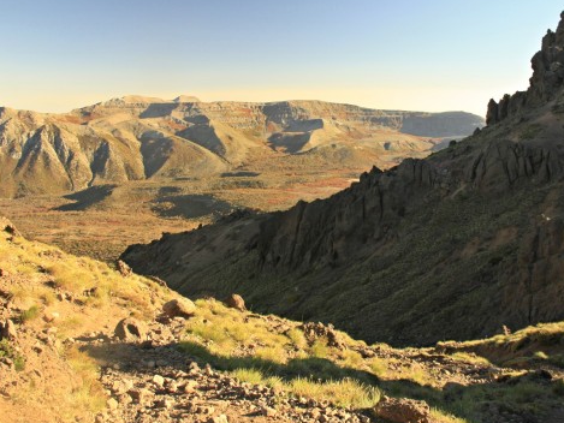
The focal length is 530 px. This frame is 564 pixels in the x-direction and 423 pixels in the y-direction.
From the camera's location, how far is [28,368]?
7919 mm

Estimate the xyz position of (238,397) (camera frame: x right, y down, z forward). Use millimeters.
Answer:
(-746, 3220, 9200)

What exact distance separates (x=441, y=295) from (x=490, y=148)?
16129mm

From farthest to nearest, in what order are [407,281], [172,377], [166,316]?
[407,281] > [166,316] > [172,377]

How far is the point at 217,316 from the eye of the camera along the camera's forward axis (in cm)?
1707

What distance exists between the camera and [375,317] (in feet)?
94.9

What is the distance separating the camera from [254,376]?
410 inches

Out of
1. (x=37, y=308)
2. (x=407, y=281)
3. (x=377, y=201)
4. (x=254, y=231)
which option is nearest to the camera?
(x=37, y=308)

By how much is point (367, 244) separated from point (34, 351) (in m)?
33.9

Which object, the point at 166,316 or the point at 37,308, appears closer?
the point at 37,308

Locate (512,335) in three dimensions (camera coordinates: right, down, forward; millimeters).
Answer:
(9284, 5007, 20958)

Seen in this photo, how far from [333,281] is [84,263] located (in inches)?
853

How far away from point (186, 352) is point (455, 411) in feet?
19.3

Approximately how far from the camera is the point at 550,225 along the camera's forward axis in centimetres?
2687

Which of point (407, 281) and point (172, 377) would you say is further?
point (407, 281)

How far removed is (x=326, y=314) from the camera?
3235 cm

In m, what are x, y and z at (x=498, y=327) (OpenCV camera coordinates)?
(10.22, 5.48, 24.64)

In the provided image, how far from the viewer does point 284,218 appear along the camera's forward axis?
5055 cm

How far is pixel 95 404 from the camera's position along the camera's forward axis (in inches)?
310

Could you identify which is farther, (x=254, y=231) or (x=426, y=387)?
(x=254, y=231)

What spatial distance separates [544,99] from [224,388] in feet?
161

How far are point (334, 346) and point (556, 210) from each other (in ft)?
68.0

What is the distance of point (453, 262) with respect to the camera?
101 feet
